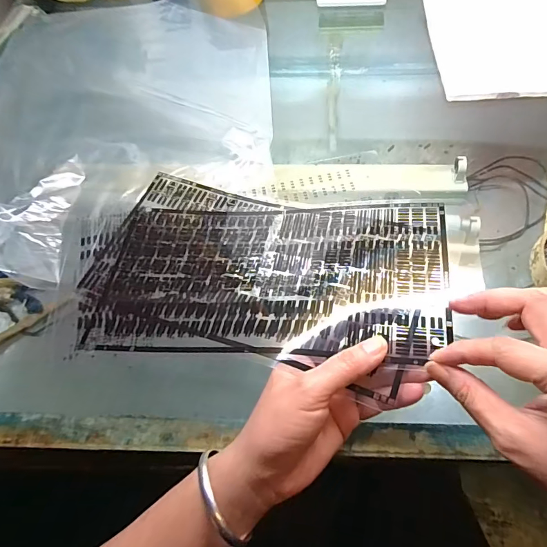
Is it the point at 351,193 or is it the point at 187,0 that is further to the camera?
the point at 187,0

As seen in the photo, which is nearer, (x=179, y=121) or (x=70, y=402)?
(x=179, y=121)

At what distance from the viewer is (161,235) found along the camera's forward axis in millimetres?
395

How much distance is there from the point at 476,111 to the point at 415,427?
697 mm

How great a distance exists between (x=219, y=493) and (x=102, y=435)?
0.394ft

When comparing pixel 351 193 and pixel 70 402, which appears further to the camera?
pixel 70 402

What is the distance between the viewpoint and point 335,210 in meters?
0.35

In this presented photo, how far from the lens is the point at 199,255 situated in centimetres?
37.4

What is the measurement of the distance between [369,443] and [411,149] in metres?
0.48

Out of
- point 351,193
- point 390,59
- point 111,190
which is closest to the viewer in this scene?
point 351,193

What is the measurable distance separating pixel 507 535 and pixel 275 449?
3.146ft

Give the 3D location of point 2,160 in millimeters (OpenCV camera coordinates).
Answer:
(-286, -125, 463)

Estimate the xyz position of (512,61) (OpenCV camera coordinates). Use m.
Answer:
(0.299, -0.265, 0.441)

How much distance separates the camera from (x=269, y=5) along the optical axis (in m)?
0.66

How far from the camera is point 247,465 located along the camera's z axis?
25.2 centimetres

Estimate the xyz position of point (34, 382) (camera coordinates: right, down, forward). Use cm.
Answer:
(-29.7, 13.4, 56.9)

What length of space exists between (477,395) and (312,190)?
24.0cm

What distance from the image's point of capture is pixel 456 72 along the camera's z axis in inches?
17.23

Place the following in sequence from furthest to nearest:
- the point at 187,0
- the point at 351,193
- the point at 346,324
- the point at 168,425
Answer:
the point at 187,0 > the point at 351,193 > the point at 168,425 > the point at 346,324

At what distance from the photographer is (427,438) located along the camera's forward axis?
0.949 feet

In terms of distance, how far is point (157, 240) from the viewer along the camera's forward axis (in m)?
0.39

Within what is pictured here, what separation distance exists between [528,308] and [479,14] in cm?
46.8

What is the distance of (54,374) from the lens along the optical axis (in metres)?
0.57
